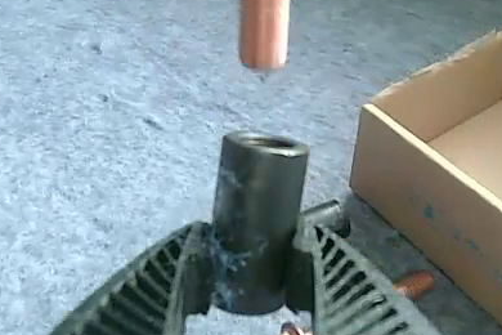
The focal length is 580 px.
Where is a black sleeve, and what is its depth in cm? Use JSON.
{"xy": [254, 219], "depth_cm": 10.9}
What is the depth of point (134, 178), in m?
0.286
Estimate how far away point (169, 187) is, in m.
0.282
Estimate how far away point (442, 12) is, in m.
0.428
